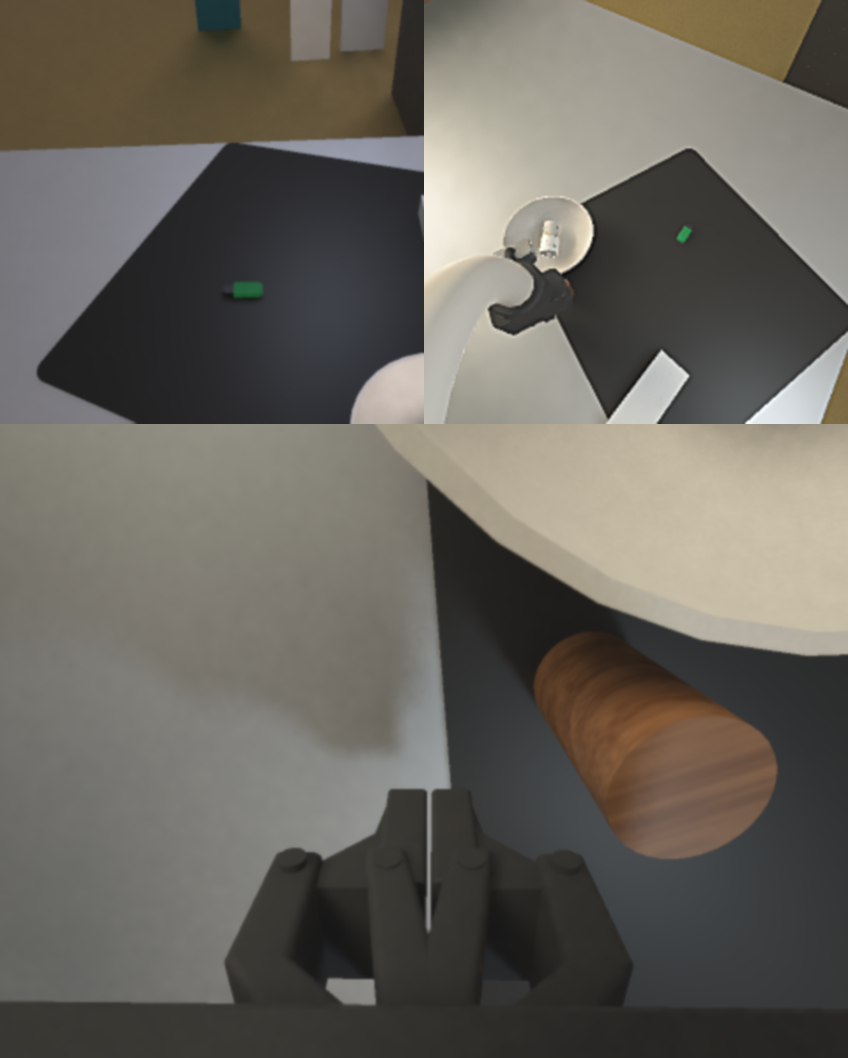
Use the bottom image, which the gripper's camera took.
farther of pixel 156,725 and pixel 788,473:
Pixel 156,725
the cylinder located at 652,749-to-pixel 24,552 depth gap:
3.3 cm
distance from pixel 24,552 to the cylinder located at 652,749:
12.6 cm
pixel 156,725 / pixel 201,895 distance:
5.5 cm
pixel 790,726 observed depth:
12.0 cm
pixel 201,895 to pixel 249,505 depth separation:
4.6 cm
